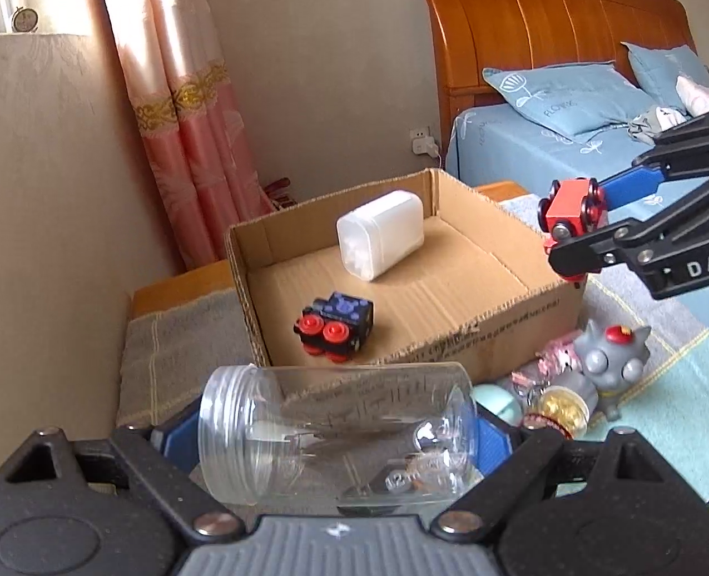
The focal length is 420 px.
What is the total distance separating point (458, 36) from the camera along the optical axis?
1152 millimetres

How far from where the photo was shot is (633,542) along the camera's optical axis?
44 millimetres

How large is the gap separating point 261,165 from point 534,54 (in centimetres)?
108.0

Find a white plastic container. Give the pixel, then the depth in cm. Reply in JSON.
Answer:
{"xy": [381, 242], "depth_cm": 38.9}

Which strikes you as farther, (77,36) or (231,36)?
(231,36)

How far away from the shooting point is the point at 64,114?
0.362 metres

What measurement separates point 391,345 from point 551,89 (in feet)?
4.049

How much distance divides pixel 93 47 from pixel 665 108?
1.477 m

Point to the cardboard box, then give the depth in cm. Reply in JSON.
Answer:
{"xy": [510, 314], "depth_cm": 26.2}

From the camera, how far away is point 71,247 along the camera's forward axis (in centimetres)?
33.5

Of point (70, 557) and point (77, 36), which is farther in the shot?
point (77, 36)

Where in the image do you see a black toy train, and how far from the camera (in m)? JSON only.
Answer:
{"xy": [335, 324], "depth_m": 0.314}

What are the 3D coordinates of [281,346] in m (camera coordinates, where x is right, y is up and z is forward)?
(-0.061, -0.049, 0.343)

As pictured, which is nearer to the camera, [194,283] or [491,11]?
[194,283]

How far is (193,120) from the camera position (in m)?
0.620

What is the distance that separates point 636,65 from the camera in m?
1.291

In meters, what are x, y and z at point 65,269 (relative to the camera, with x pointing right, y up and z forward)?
(-0.264, 0.019, 0.313)

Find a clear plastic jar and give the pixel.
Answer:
(337, 430)

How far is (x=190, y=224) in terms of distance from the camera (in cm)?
71.8

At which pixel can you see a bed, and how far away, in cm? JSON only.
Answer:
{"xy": [500, 145], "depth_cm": 108.8}

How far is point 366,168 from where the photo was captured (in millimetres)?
1512

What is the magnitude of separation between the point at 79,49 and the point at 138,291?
37.1 cm
